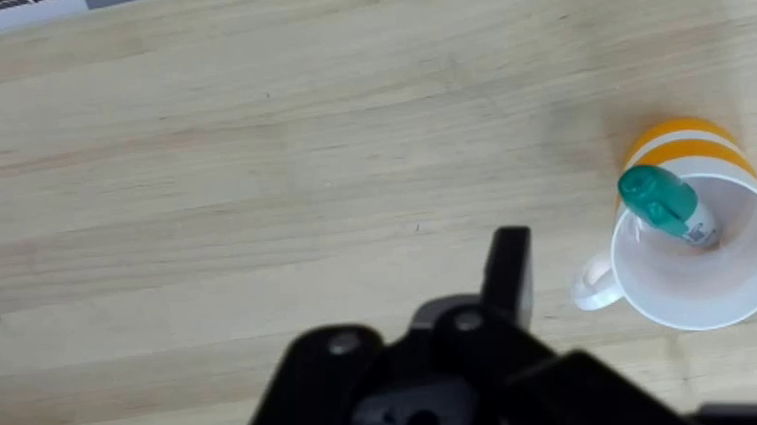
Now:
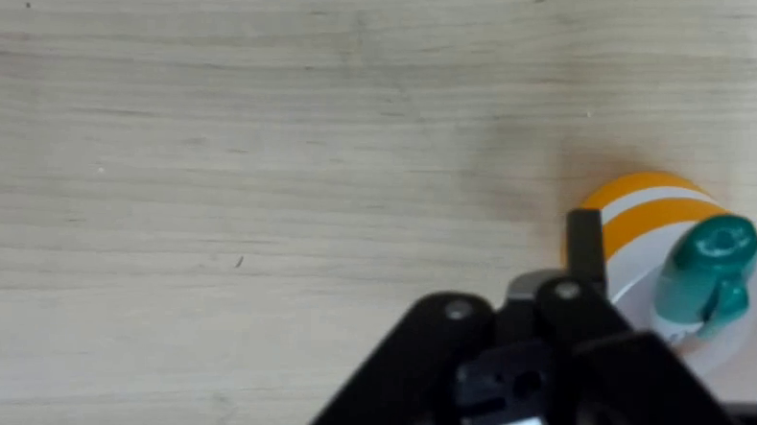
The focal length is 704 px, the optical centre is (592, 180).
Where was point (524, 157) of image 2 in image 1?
[580, 126]
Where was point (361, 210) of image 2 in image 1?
[482, 181]
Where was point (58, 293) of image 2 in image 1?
[322, 261]
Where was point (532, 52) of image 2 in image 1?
[567, 53]
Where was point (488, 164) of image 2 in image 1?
[557, 135]
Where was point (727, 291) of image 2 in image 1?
[654, 208]
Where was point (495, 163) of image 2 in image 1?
[561, 134]
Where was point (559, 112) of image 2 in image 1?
[597, 90]
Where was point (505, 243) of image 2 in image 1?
[581, 187]
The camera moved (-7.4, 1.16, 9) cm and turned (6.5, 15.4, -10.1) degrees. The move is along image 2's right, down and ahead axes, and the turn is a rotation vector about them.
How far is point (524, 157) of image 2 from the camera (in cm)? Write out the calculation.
Match in image 1: (580, 126)
Lens distortion: small
Without the rotation = (580, 126) rotated by (-6.5, -15.4, 10.1) degrees = (389, 187)
Disparity in x = 389 - 524 = -135 px
Pixels from centre = 389 - 592 = -203 px
Depth = (focal length * move right - pixels from centre * move ahead) / disparity = (704 * (-7.4) - (-203) * 9) / (-135) = (-5209.6 - (-1827)) / (-135) = -3382.6 / (-135) = 25.1 cm
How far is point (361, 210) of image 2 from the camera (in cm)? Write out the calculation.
Match in image 1: (482, 181)
Lens distortion: small
Without the rotation = (482, 181) rotated by (-6.5, -15.4, 10.1) degrees = (268, 226)
Disparity in x = 268 - 361 = -93 px
Pixels from centre = 268 - 592 = -324 px
Depth = (focal length * move right - pixels from centre * move ahead) / disparity = (704 * (-7.4) - (-324) * 9) / (-93) = (-5209.6 - (-2916)) / (-93) = -2293.6 / (-93) = 24.7 cm
